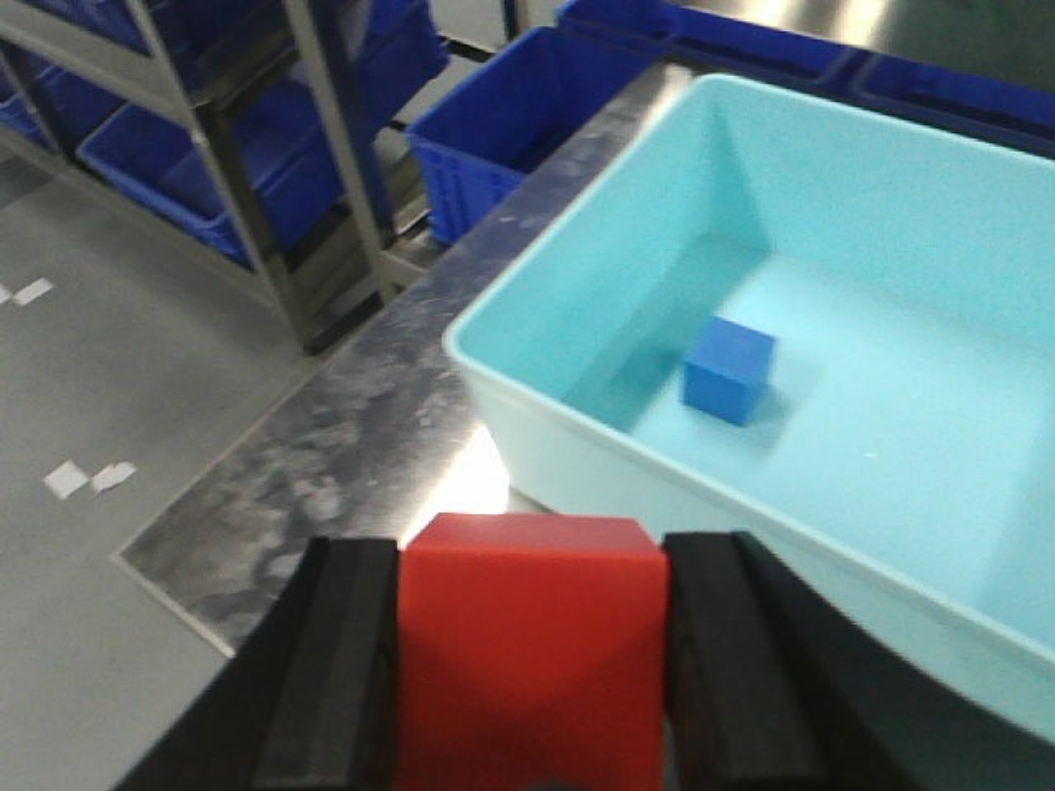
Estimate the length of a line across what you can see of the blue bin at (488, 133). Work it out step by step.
True span ≈ 30.4 cm
Edge pixels: (427, 189), (593, 39)
Span in the image = √((593 - 427)² + (189 - 39)²) = 224 px
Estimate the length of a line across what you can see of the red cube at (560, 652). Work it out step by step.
True span ≈ 3.2 cm
Edge pixels: (399, 651), (661, 654)
Span in the image = √((661 - 399)² + (654 - 651)²) = 262 px
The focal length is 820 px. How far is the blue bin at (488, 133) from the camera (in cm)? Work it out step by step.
Depth = focal length × true span / span in the image = 820 × 30.4 / 224 = 111.3 cm
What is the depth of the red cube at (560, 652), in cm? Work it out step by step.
Depth = focal length × true span / span in the image = 820 × 3.2 / 262 = 10.0 cm
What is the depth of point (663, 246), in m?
0.459
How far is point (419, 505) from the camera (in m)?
0.371
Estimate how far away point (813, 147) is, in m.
0.407
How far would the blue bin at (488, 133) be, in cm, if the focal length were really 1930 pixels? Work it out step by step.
Depth = focal length × true span / span in the image = 1930 × 30.4 / 224 = 261.9 cm
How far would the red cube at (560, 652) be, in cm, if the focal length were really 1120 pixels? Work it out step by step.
Depth = focal length × true span / span in the image = 1120 × 3.2 / 262 = 13.7 cm
